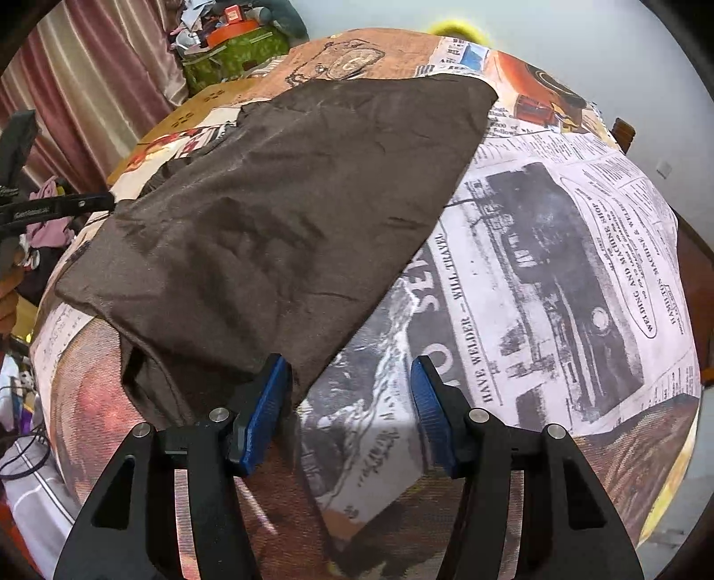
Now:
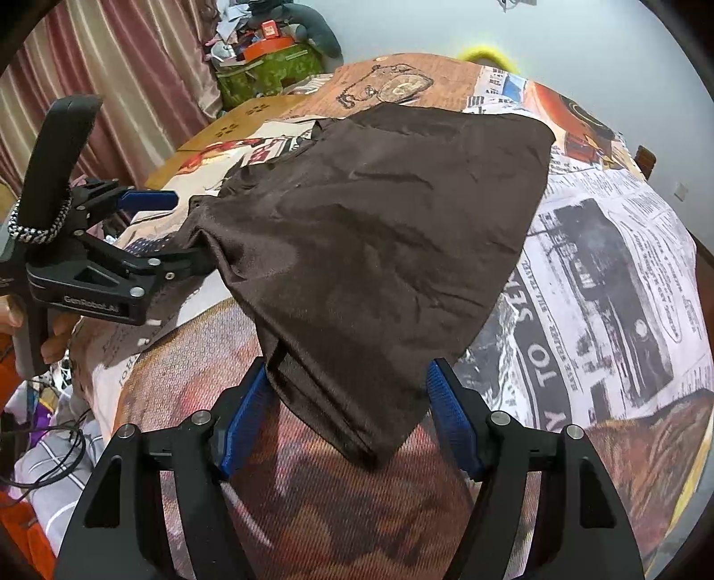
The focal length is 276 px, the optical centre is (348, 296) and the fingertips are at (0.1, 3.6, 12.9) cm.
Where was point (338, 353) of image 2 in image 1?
[186, 365]
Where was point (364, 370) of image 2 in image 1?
[211, 384]
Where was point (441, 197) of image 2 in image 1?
[339, 175]
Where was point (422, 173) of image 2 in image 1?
[322, 151]
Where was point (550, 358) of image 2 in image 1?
[454, 361]
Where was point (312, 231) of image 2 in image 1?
[194, 231]
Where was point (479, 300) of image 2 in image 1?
[358, 295]
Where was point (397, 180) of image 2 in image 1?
[292, 162]
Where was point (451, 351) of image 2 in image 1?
[312, 355]
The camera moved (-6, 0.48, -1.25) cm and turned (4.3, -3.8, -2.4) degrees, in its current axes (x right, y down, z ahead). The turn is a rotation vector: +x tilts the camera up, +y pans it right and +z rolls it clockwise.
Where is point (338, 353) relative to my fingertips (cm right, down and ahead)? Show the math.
Match in image 1: (186, 365)
Lens distortion: too large to triangulate
Depth by eye ≈ 10.9 cm
Right of the camera = (x − centre x) × depth ÷ focal length = (338 − 348) × 10.9 ÷ 276 = -0.4 cm
Down from the camera = (y − centre y) × depth ÷ focal length = (353 − 296) × 10.9 ÷ 276 = 2.3 cm
Offset = (right, down, depth) − fingertips = (-0.4, 2.3, 10.9) − (0.1, 3.6, 12.9) = (-0.5, -1.3, -2.0) cm
Between the fingers? no
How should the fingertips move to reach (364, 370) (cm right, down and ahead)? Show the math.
Match in image 1: (211, 384)
Lens distortion: too large to triangulate
Depth by eye ≈ 10.9 cm
Right of the camera = (x − centre x) × depth ÷ focal length = (364 − 348) × 10.9 ÷ 276 = 0.6 cm
Down from the camera = (y − centre y) × depth ÷ focal length = (370 − 296) × 10.9 ÷ 276 = 2.9 cm
Offset = (right, down, depth) − fingertips = (0.6, 2.9, 10.9) − (0.1, 3.6, 12.9) = (0.5, -0.7, -2.0) cm
Between the fingers? maybe
